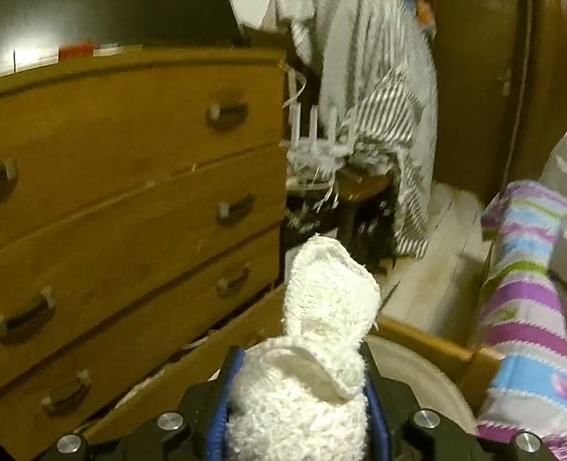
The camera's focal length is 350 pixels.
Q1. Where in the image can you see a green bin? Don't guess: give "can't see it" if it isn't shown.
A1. can't see it

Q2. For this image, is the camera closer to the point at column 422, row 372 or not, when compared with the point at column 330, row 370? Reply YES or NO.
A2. NO.

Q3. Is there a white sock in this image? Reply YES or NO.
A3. YES.

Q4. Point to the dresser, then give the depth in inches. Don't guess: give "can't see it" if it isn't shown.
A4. column 83, row 215, 17.1 inches

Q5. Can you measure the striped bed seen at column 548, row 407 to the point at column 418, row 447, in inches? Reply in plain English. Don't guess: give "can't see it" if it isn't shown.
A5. The distance is about 13.6 inches.

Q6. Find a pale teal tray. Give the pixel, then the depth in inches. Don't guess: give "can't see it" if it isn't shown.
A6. can't see it

